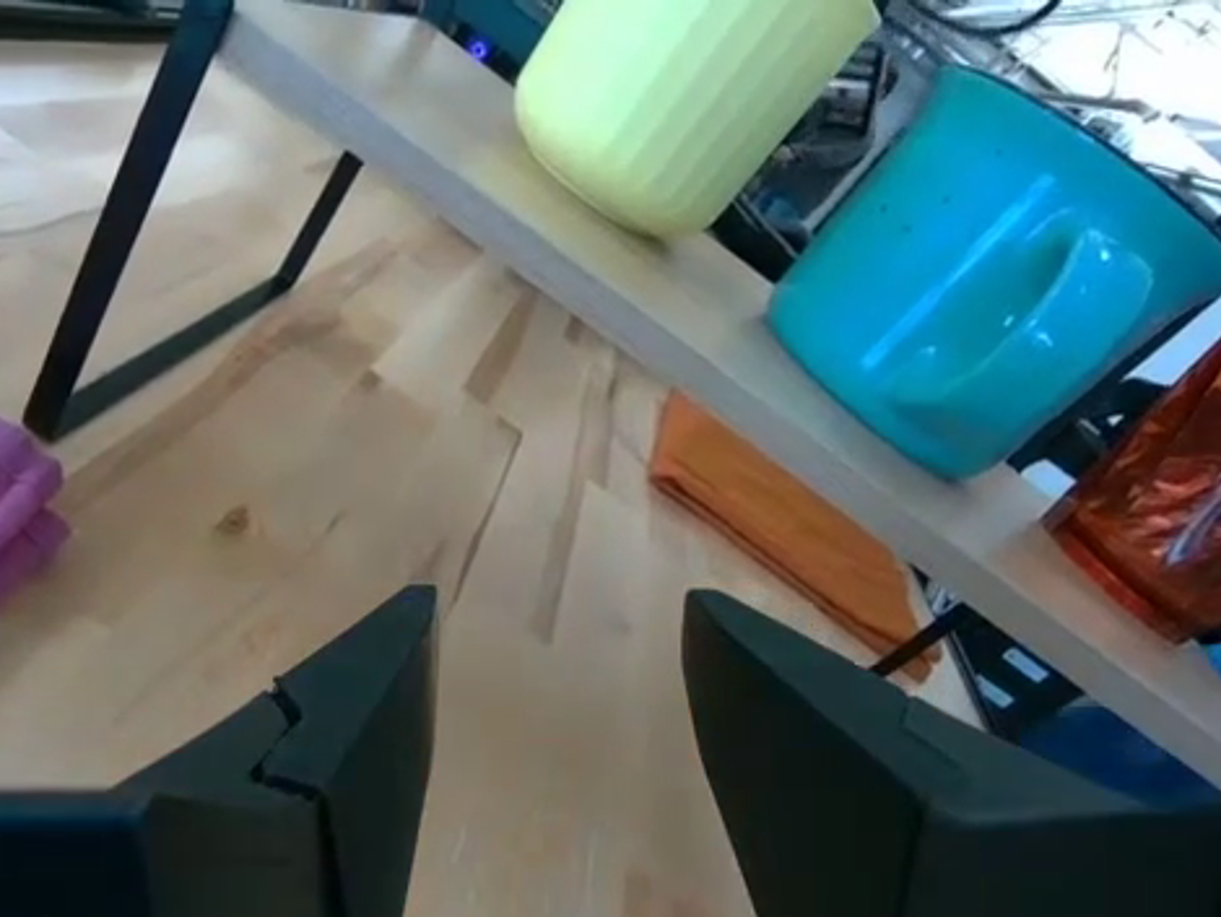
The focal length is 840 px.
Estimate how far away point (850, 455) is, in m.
0.291
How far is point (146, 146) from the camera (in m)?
0.247
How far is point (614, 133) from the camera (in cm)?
31.8
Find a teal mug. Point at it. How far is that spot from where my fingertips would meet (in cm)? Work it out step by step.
Where the fingertips would meet: at (566, 622), depth ≈ 11.0 cm
Teal mug: at (1009, 255), depth ≈ 27.7 cm
Ahead = object depth - fingertip depth = 27.7 - 11.0 = 16.7 cm
Right of the fingertips ≈ 16.3 cm
Down from the fingertips ≈ -9.2 cm
Straight-line distance = √(ahead² + right² + down²) = √(16.7² + 16.3² + (-9.2)²) = 25.1 cm
